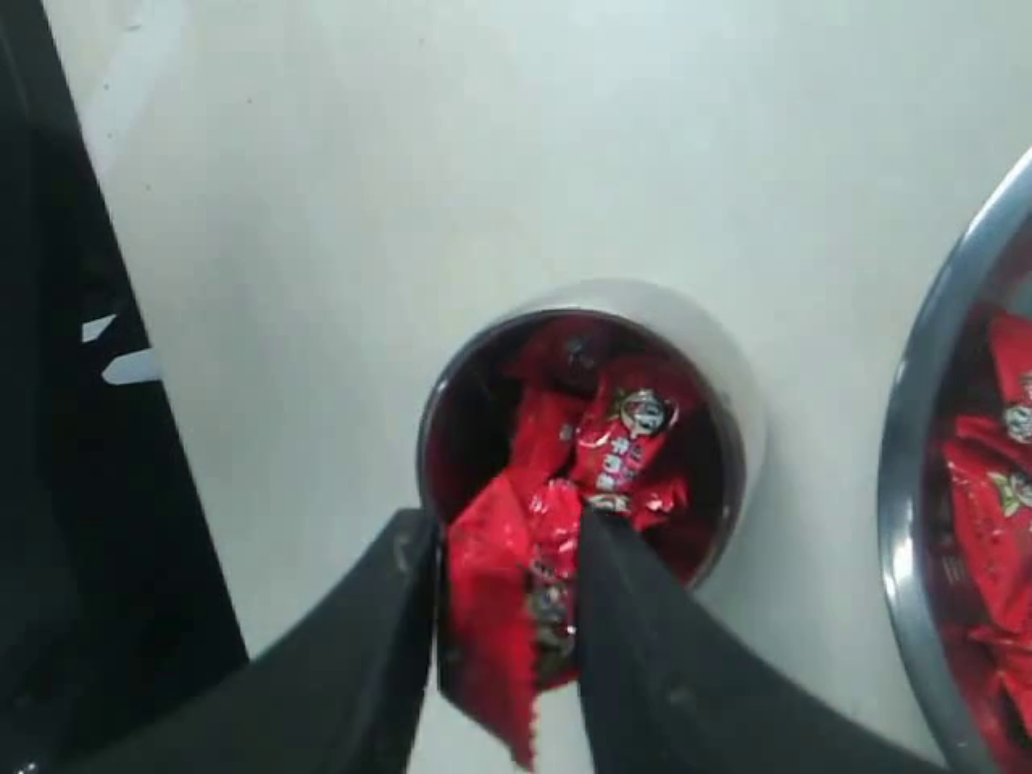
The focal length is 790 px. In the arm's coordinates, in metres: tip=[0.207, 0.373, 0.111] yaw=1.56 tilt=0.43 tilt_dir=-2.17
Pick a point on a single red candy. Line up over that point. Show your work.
Single red candy: pixel (489, 623)
Going straight down, the gripper lands at: (510, 565)
Offset right in the picture: about 0.002 m
Offset up in the picture: about -0.003 m
Picture right, in the arm's axes = (cos(yaw), sin(yaw)) = (cos(1.56), sin(1.56)) = (0.011, 1.000)
Picture up, in the arm's axes = (-sin(yaw), cos(yaw)) = (-1.000, 0.011)
Move = offset right * picture right + offset up * picture up = 0.002 * (0.011, 1.000) + (-0.003) * (-1.000, 0.011) = (0.003, 0.002) m
Goal = tip + move = (0.207, 0.373) + (0.003, 0.002) = (0.210, 0.375) m
Distance to move = sqrt(0.003^2 + 0.002^2) = 0.004 m
Already lined up (within 0.02 m)? 0.004 < 0.02, so yes
